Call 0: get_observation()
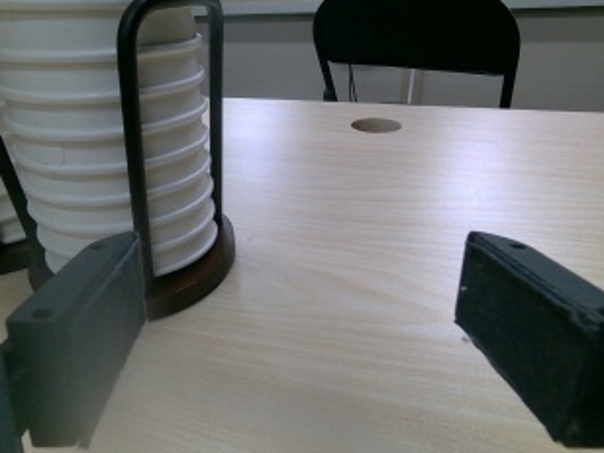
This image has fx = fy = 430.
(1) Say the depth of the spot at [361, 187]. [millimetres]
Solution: approximately 312 mm
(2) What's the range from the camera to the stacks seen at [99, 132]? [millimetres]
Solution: approximately 153 mm
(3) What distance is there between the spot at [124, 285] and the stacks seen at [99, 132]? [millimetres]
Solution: approximately 92 mm
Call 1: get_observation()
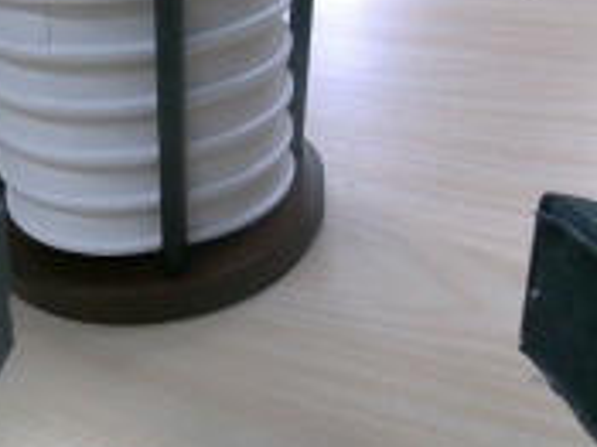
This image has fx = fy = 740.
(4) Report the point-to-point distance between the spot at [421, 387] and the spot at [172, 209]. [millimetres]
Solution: approximately 72 mm
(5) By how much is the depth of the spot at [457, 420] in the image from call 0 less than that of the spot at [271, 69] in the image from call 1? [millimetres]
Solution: 35 mm
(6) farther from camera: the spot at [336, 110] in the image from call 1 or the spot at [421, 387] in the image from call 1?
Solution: the spot at [336, 110] in the image from call 1
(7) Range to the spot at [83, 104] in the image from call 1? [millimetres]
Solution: approximately 168 mm
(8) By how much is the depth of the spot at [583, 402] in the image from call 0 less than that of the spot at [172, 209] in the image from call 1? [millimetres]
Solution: 111 mm
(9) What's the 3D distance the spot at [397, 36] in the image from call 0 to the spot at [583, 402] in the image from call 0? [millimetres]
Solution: approximately 972 mm
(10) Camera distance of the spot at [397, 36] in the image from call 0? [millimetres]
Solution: approximately 927 mm
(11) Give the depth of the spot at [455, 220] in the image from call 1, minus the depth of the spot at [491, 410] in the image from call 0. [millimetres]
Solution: 75 mm
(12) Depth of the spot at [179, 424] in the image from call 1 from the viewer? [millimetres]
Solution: approximately 168 mm
